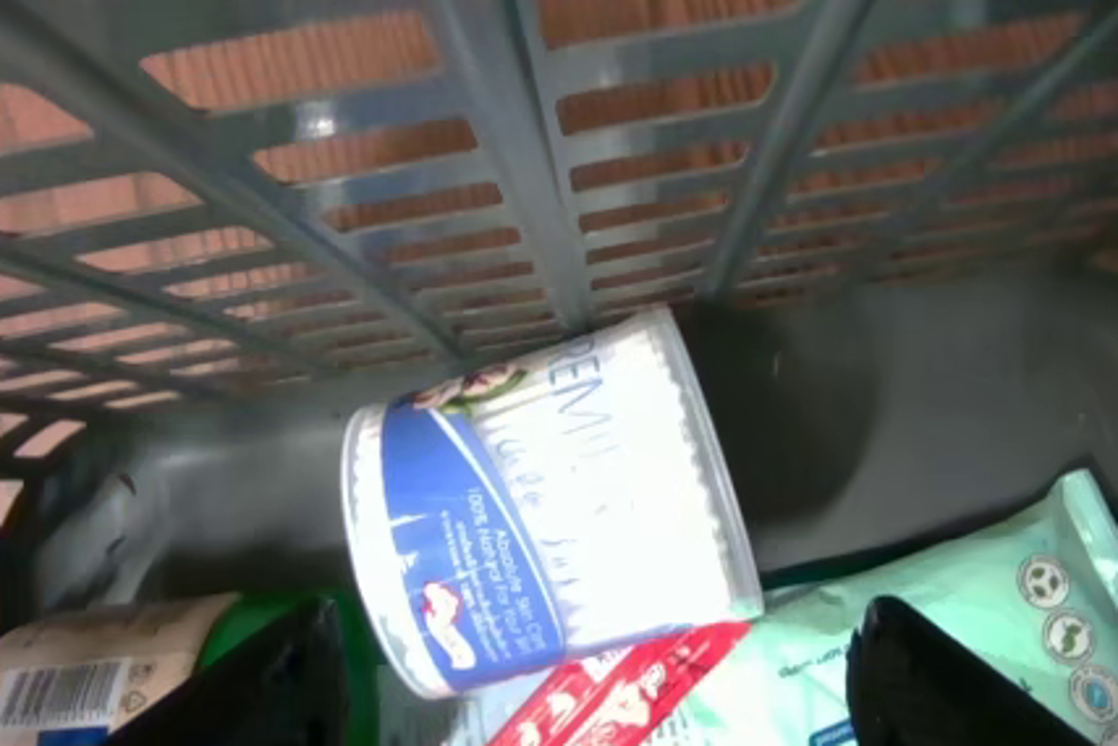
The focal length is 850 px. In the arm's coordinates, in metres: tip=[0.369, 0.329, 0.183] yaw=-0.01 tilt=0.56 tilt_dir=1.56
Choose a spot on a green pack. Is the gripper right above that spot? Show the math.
Green pack: at (1027, 587)
Spot straight below the gripper: (588, 542)
Gap right in the image ≈ 0.120 m
Gap up in the image ≈ -0.018 m
Image right, in the arm's axes = (cos(yaw), sin(yaw)) = (cos(-0.01), sin(-0.01)) = (1.000, -0.010)
Image up, in the arm's axes = (-sin(yaw), cos(yaw)) = (0.010, 1.000)
Move = gap right × image right + gap up × image up = 0.120 × (1.000, -0.010) + (-0.018) × (0.010, 1.000) = (0.120, -0.019) m
New position = tip + move = (0.369, 0.329) + (0.120, -0.019) = (0.489, 0.310) m
Distance to move = √(0.120² + (-0.019)²) = 0.121 m
Lined up (within 0.02 m)? 0.121 ≥ 0.02, so no
